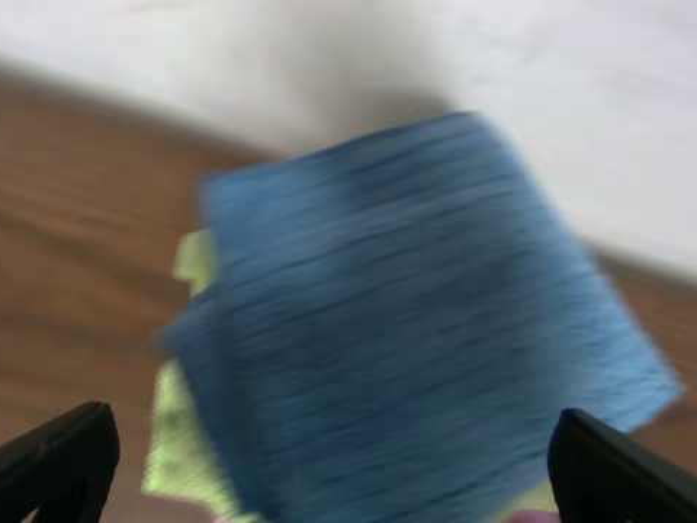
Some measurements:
**Question:** Determine the distance from the surface at <286, 82> to the surface at <447, 497>.
**Answer:** about 229 mm

**Question:** The surface at <286, 82> or the surface at <219, 208>: which one is farther away from the camera?
**Answer:** the surface at <286, 82>

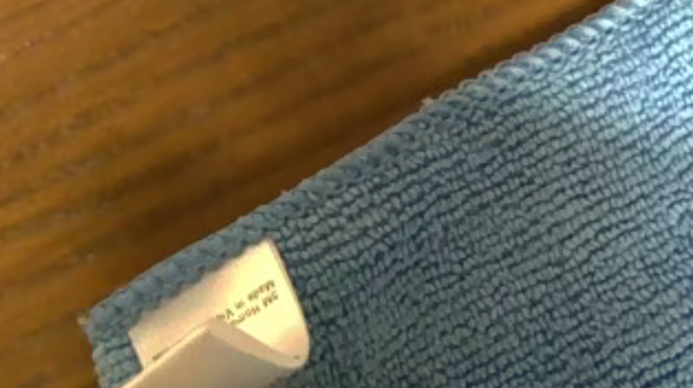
**Question:** Determine the distance from the surface at <563, 188> to the surface at <449, 31>.
**Answer:** about 29 mm

